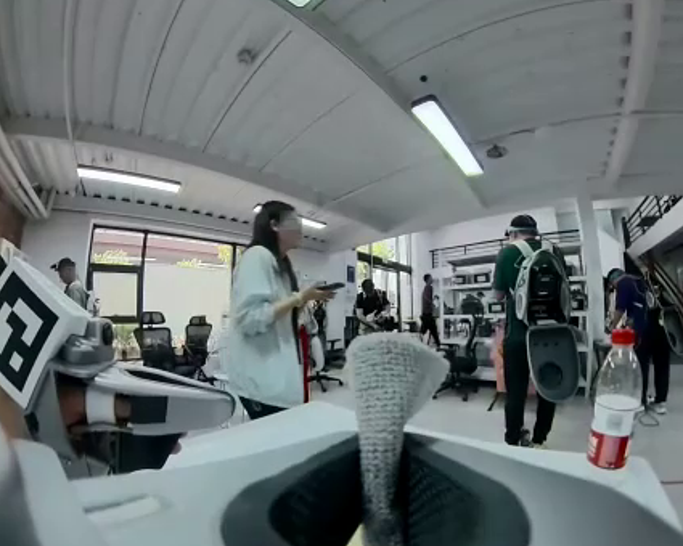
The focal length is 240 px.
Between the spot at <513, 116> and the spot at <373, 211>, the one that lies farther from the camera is the spot at <373, 211>.
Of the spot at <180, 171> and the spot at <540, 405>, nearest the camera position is the spot at <540, 405>.
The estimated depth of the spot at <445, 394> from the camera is 2.65 m.
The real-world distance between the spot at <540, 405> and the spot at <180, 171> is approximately 4.42 m.
